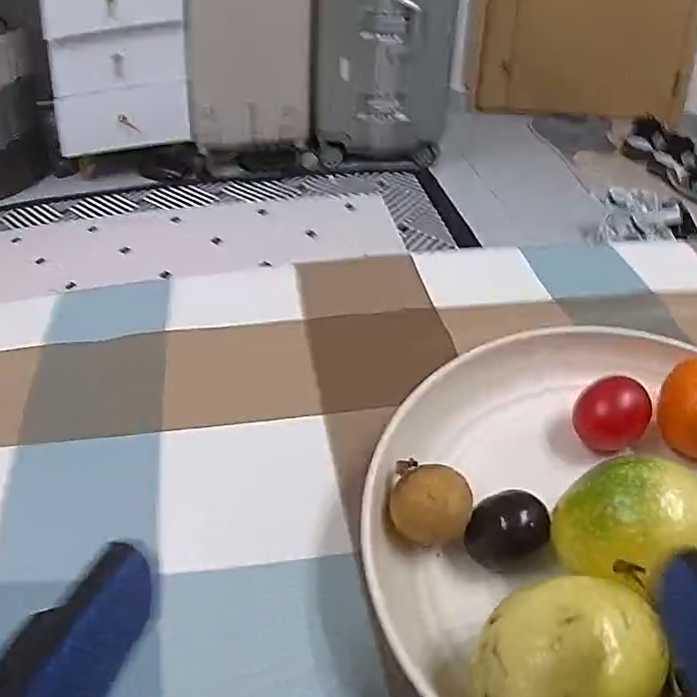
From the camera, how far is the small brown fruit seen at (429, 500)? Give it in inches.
That's 7.0 in.

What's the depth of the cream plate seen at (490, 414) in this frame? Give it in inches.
The depth is 9.1 in.

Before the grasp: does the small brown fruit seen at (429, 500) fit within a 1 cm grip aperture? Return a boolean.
False

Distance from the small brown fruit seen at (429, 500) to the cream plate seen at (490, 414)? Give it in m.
They're about 0.063 m apart.

